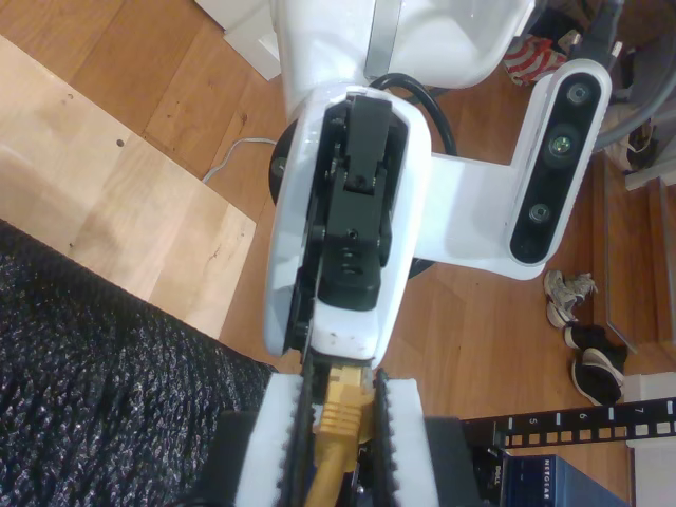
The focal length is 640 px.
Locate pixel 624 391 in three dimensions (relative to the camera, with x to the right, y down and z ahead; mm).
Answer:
(1331, 670, 3095)

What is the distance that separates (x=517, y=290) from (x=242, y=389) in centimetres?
241.3

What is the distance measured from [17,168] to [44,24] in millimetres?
1199

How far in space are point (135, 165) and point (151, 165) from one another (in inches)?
0.76

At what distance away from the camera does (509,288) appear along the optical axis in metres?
2.792

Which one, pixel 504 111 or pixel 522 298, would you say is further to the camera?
pixel 504 111

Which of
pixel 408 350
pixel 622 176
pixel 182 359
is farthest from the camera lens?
pixel 622 176

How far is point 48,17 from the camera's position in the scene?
1600mm

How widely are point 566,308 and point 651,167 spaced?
49.85 inches

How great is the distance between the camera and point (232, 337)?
170.8 cm

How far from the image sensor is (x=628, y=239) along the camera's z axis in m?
3.408

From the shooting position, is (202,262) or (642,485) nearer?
(202,262)

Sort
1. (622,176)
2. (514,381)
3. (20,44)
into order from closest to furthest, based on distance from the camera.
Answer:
(20,44) → (514,381) → (622,176)

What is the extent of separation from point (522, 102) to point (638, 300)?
3.831ft

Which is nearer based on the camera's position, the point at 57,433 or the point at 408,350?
the point at 57,433

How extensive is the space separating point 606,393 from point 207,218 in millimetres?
2658

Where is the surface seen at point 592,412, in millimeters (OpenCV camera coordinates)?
(203, 133, 535)

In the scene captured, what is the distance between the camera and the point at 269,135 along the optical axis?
2.067m

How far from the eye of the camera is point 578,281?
3.074m

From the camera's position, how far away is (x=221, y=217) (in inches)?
29.26

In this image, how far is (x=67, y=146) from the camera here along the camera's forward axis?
0.625 m

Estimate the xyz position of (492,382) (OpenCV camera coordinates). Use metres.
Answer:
(0.573, 0.514, 2.516)

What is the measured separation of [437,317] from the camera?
235.7 centimetres
